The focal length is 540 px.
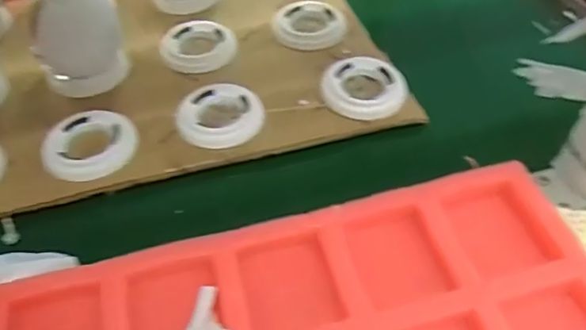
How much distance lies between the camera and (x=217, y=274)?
0.332m

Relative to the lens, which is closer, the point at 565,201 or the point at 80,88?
the point at 565,201

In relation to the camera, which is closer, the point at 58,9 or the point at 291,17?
the point at 58,9

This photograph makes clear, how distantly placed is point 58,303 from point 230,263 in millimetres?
104

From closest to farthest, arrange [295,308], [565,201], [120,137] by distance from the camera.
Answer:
[295,308] → [565,201] → [120,137]

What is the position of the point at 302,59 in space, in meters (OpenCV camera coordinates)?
(0.009, -0.099, 0.503)

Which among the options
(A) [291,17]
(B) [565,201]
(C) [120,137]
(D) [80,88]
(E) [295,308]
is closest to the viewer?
(E) [295,308]

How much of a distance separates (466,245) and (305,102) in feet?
0.628

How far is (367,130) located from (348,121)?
0.057 feet

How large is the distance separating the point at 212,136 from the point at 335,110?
0.342 ft

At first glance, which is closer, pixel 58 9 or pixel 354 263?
pixel 354 263

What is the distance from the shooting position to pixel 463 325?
12.19 inches

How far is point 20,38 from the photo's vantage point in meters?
0.496

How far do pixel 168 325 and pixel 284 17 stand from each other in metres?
0.335

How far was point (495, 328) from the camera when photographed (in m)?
0.301

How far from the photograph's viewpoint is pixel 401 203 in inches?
14.06

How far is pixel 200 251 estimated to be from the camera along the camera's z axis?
13.60 inches

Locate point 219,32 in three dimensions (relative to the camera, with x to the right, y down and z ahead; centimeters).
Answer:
(-7.1, -12.9, 52.1)

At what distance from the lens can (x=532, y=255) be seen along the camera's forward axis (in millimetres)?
331

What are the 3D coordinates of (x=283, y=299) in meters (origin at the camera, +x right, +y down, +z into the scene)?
(-0.005, 0.080, 0.321)

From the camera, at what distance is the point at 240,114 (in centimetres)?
44.5

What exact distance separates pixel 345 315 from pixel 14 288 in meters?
0.196

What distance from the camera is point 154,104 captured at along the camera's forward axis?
463 millimetres
